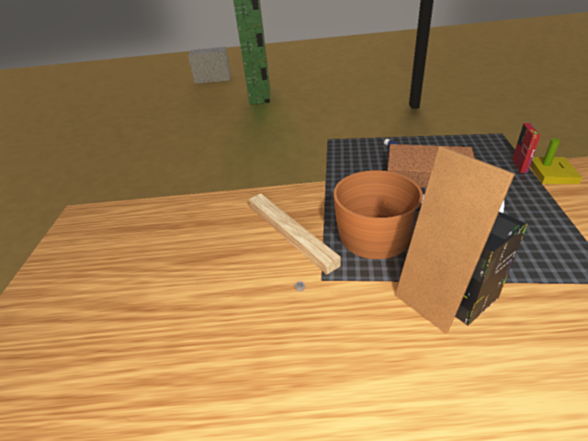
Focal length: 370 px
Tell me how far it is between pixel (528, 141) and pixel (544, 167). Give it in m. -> 0.060m
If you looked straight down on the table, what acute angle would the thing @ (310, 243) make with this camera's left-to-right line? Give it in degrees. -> 54 degrees
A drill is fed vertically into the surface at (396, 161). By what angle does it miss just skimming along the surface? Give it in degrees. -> 90 degrees
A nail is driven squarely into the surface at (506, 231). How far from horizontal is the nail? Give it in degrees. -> 90 degrees
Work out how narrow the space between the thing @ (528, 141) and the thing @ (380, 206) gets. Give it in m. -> 0.271m
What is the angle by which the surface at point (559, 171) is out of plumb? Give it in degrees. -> 89 degrees
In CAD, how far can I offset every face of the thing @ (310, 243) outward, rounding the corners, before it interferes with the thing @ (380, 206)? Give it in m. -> 0.029m
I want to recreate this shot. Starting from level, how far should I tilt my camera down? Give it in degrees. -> 38 degrees
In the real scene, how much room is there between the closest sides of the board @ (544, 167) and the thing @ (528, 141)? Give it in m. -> 0.013m
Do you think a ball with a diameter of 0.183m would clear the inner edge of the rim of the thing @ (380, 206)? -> No
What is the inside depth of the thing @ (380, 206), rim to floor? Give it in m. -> 0.079m
